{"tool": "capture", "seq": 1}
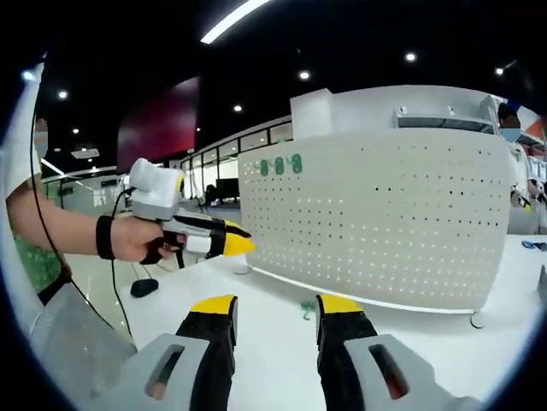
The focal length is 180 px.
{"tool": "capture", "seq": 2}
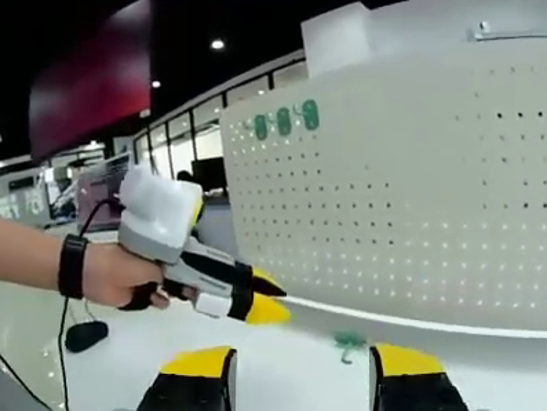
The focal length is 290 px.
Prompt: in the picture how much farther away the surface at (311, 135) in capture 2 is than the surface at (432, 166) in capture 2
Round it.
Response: Roughly 4 in

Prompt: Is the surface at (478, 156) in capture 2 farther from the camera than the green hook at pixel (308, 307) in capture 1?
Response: No

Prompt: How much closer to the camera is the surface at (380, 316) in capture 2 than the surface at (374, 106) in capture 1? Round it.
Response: 68 in

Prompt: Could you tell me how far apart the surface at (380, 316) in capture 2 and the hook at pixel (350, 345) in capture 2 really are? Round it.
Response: Roughly 3 in

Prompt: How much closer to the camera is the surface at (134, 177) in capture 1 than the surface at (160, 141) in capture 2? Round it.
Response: 216 in

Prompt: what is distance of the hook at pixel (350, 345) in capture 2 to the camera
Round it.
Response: Roughly 14 in

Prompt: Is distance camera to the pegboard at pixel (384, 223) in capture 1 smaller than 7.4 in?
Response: No

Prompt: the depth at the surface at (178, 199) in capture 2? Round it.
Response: Roughly 9 in

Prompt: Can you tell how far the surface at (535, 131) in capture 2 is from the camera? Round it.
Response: Roughly 8 in

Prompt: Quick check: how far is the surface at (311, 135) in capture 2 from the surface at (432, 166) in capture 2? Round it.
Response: Roughly 7 in

